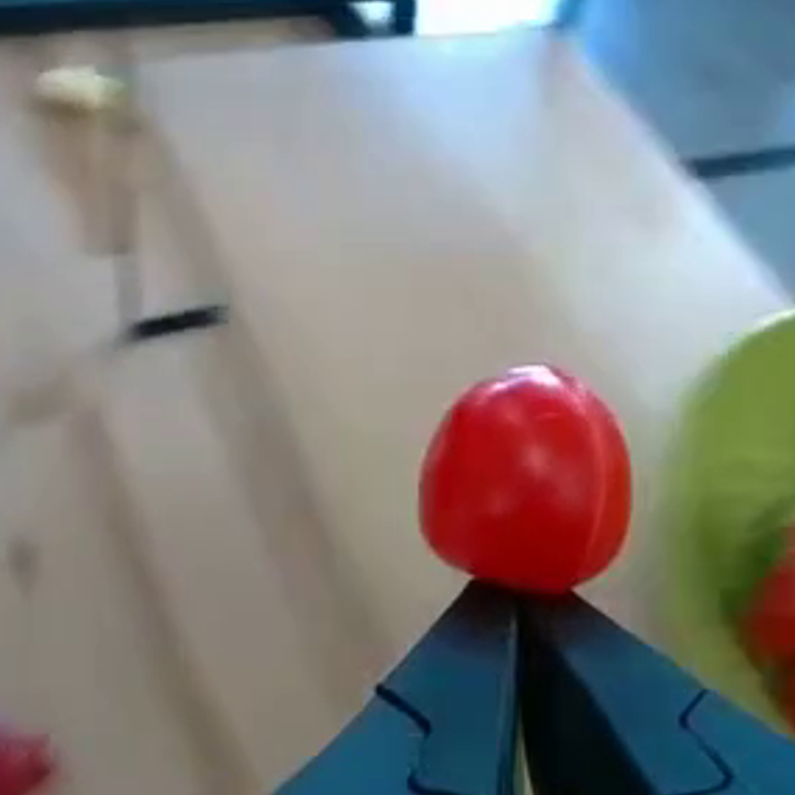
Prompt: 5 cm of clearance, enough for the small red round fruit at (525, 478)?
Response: Yes.

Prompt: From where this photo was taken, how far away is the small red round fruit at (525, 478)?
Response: 10.0 cm.

